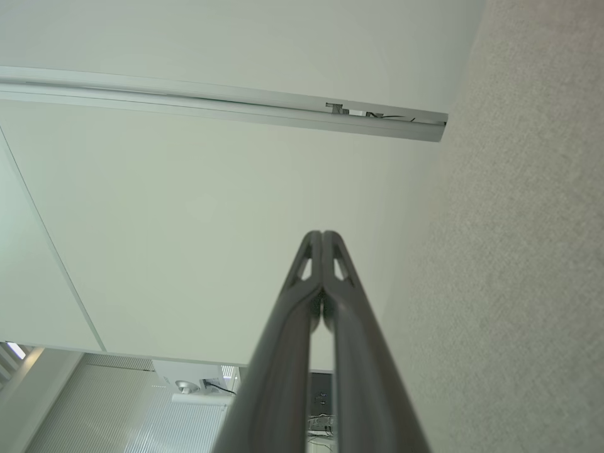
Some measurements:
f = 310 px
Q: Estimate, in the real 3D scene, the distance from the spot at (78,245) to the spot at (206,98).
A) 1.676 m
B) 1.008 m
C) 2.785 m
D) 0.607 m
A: D
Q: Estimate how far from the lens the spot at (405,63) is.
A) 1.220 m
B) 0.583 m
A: B
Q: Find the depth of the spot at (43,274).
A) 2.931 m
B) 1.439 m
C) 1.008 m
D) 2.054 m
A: C
